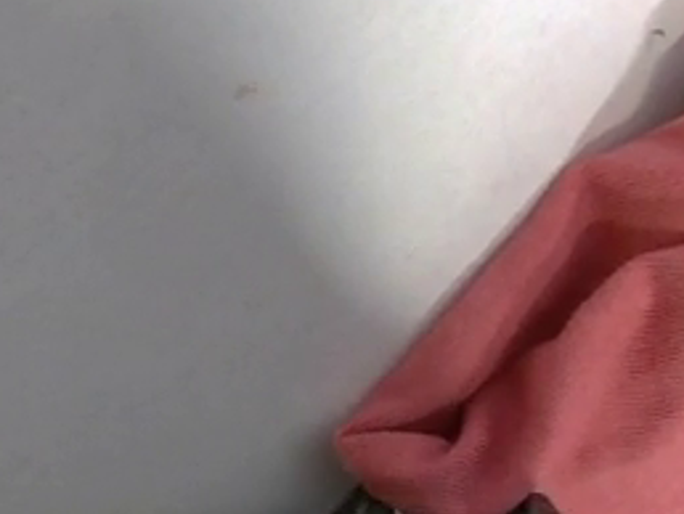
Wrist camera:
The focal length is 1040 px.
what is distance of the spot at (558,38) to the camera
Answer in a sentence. The spot at (558,38) sits about 0.133 m away.
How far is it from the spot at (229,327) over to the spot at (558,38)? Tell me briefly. Approximately 0.055 m.
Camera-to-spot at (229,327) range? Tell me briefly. Roughly 0.122 m.
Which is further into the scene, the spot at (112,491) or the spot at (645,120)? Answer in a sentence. The farther one is the spot at (645,120).
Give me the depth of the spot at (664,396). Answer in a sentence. I'd say 0.144 m.
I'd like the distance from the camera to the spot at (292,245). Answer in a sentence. Its depth is about 0.123 m.
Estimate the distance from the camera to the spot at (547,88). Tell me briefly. About 0.136 m.
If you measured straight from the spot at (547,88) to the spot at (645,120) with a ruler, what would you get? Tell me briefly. 0.022 m
